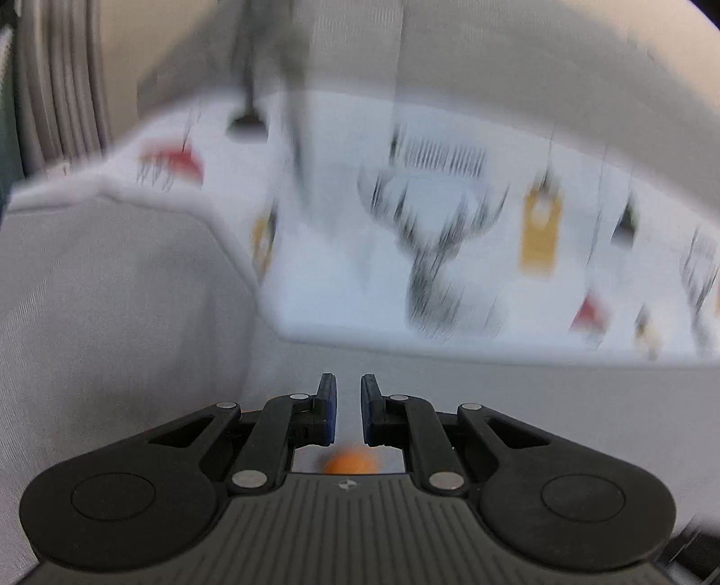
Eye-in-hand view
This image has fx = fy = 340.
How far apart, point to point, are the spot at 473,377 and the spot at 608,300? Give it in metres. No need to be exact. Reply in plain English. Between the spot at 473,377 and the spot at 608,300, the distance is 0.28 m.
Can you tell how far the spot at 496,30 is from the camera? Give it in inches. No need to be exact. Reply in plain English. The depth of the spot at 496,30 is 11 in.
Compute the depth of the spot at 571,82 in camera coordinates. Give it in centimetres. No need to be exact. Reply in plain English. Looking through the camera, the spot at 571,82 is about 31 cm away.
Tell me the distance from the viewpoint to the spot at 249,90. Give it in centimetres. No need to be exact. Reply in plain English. The camera sees the spot at 249,90 at a depth of 36 cm.
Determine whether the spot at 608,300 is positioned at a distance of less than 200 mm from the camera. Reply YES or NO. NO
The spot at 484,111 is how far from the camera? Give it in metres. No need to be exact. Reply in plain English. From the viewpoint of this photo, the spot at 484,111 is 0.34 m away.
